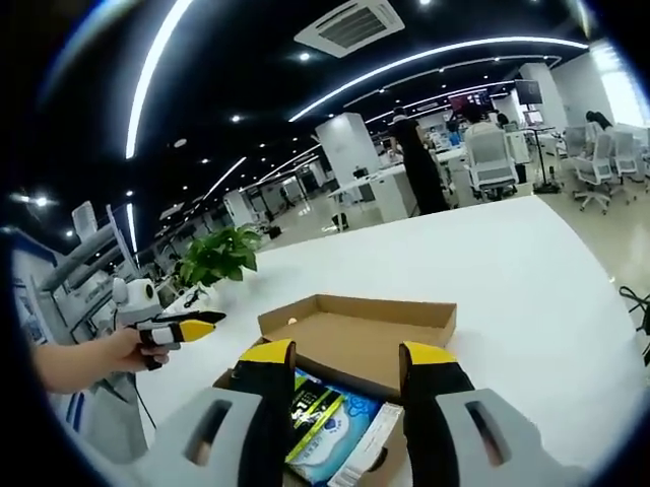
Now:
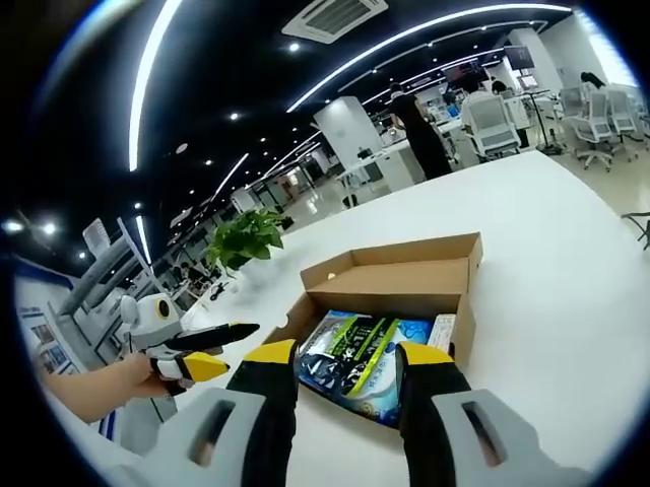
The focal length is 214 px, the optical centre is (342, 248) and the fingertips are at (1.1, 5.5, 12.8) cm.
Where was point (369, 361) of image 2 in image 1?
[308, 432]
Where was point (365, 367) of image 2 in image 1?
[302, 438]
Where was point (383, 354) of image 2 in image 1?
[321, 429]
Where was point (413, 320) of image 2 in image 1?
[361, 396]
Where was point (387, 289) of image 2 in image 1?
[340, 358]
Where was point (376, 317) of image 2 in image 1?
[325, 383]
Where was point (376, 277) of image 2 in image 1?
[338, 332]
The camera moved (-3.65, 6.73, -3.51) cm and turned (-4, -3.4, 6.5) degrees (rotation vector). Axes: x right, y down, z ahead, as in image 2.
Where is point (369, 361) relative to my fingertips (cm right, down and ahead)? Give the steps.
Match in image 1: (308, 432)
Lens distortion: too large to triangulate
Depth: about 21.9 cm
Right of the camera: about 3.2 cm
Down from the camera: about 12.9 cm
Offset = (right, down, depth) - fingertips = (3.2, 12.9, 21.9) - (1.1, 5.5, 12.8) = (2.1, 7.4, 9.1) cm
Between the fingers? no
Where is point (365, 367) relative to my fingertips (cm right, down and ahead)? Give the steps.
Match in image 1: (302, 438)
Lens distortion: too large to triangulate
Depth: about 21.4 cm
Right of the camera: about 2.6 cm
Down from the camera: about 13.5 cm
Offset = (right, down, depth) - fingertips = (2.6, 13.5, 21.4) - (1.1, 5.5, 12.8) = (1.5, 8.0, 8.6) cm
Between the fingers? no
